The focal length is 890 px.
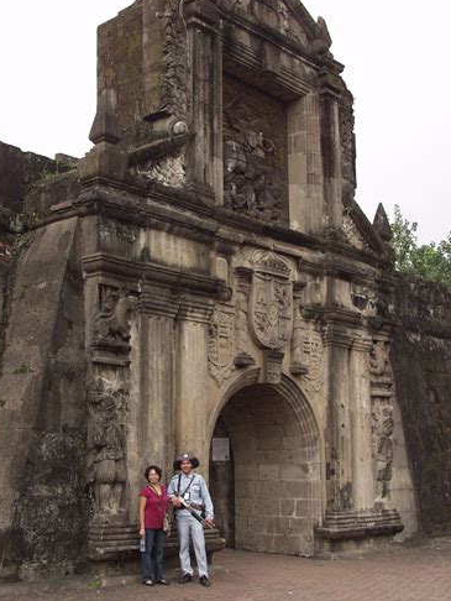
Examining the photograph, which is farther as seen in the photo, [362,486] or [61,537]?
[362,486]

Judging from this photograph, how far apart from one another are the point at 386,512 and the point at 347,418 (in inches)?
64.1

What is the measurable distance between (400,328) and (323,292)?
3.55 metres

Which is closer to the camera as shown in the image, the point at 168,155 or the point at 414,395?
the point at 168,155

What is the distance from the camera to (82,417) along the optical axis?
9.23 meters

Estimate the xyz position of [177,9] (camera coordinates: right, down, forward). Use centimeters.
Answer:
(-61, -369, 1126)

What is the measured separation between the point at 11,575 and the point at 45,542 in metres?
0.46

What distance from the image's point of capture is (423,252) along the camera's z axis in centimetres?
3069

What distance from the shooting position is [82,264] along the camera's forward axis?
963 centimetres

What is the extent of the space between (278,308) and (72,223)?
341 cm

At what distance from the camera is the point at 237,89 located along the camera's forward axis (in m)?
12.9

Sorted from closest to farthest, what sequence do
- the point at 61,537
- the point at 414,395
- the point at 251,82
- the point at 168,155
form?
the point at 61,537, the point at 168,155, the point at 251,82, the point at 414,395

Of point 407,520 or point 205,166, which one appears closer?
point 205,166

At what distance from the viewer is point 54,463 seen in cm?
882

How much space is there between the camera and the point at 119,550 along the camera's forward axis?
8.98 metres

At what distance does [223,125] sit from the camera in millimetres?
12369

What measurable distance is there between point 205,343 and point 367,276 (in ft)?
13.4

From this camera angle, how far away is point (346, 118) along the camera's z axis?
1449 centimetres

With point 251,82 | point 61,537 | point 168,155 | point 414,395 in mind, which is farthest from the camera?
point 414,395

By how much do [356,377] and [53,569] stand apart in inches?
247

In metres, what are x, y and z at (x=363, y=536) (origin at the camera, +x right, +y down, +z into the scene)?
(1.96, 3.34, 12.70)

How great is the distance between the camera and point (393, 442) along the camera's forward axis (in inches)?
564

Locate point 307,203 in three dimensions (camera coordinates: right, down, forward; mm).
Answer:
(1214, -1445, 13297)
